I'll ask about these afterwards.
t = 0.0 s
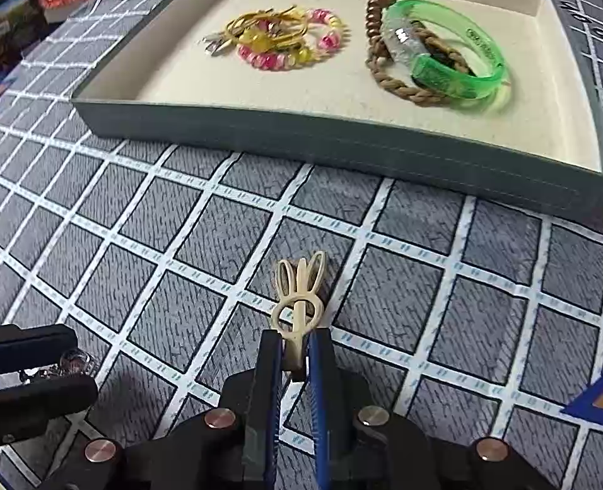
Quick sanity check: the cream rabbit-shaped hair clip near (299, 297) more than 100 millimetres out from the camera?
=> yes
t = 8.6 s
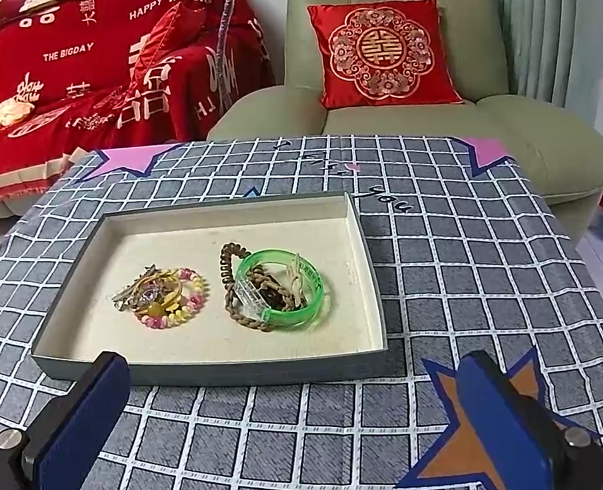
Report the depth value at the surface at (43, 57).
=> 1403 millimetres
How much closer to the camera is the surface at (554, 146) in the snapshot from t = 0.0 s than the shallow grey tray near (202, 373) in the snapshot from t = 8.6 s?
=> 89 millimetres
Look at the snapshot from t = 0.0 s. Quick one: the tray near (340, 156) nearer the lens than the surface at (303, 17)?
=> yes
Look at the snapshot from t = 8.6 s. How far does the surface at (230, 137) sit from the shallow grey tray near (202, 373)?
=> 623 millimetres
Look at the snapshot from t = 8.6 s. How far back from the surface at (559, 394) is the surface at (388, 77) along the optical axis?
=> 758 millimetres
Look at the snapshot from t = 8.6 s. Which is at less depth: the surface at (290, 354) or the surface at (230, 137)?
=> the surface at (290, 354)
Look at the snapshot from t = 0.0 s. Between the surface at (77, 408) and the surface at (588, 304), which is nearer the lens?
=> the surface at (77, 408)
